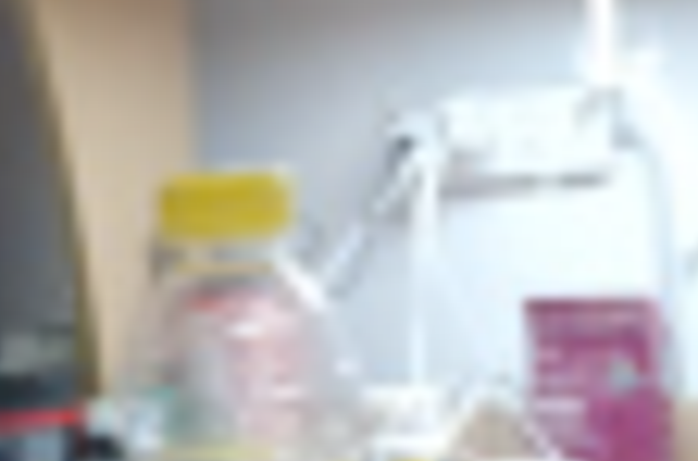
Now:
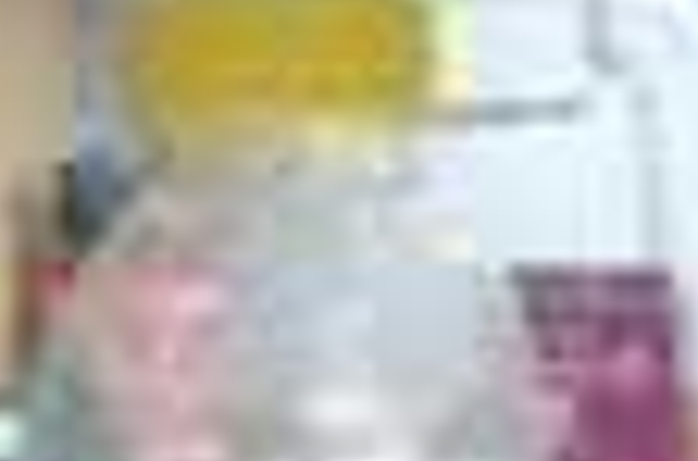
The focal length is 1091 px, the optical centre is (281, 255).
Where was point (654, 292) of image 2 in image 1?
[637, 316]
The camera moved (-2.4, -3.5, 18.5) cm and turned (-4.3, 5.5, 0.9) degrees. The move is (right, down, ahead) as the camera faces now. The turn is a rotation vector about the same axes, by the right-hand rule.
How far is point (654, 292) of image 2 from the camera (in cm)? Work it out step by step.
Match in image 1: (637, 316)
Lens distortion: too large to triangulate
Depth by eye ≈ 56.2 cm
